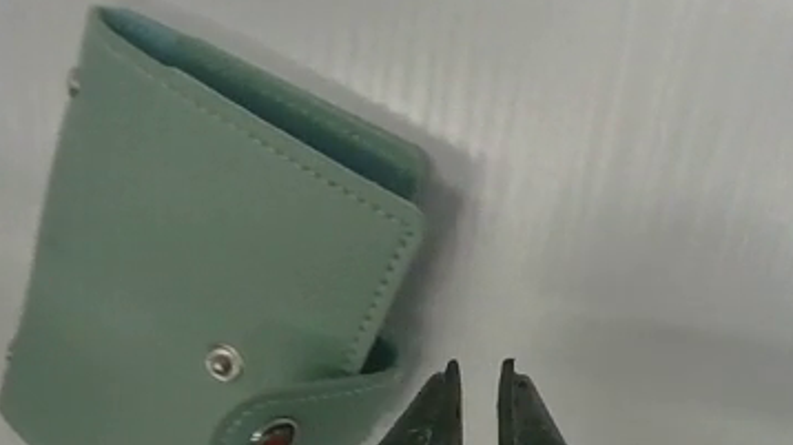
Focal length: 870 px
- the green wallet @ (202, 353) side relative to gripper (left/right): left
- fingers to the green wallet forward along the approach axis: 3.0 cm
